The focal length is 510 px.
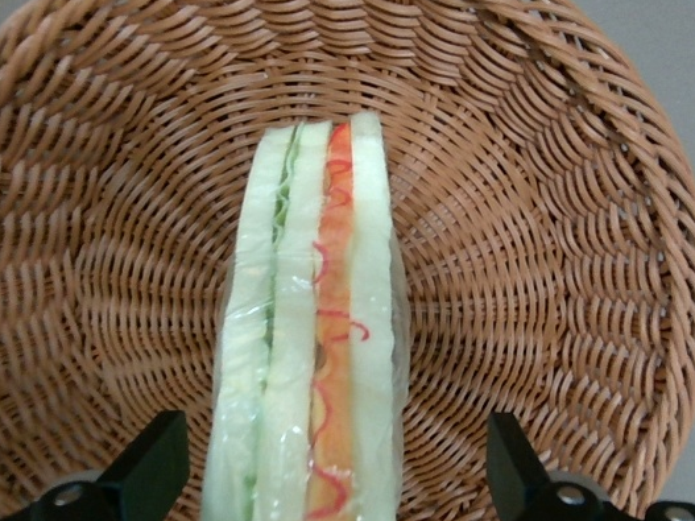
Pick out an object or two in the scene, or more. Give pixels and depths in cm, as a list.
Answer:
- basket (561, 197): 20.2 cm
- sandwich (309, 369): 13.7 cm

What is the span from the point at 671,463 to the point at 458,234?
119 mm

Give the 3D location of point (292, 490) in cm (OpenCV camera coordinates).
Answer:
(-1.3, 5.6, 12.5)

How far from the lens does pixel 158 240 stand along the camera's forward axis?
0.23m

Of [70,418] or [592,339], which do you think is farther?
[70,418]

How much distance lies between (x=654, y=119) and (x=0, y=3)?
26.3cm

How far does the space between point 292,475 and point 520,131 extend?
0.15 m

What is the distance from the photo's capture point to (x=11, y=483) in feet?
0.71

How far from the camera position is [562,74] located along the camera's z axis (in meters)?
0.16

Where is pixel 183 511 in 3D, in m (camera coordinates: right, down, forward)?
(-0.076, 0.118, 0.245)

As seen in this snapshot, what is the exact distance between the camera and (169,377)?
0.24m

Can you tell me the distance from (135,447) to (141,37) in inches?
5.56

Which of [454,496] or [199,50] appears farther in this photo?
[454,496]

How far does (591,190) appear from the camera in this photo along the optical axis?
187mm

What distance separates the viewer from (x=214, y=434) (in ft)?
0.44

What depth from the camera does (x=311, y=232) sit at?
157 mm

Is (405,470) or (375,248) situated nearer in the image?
(375,248)

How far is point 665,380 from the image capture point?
180mm
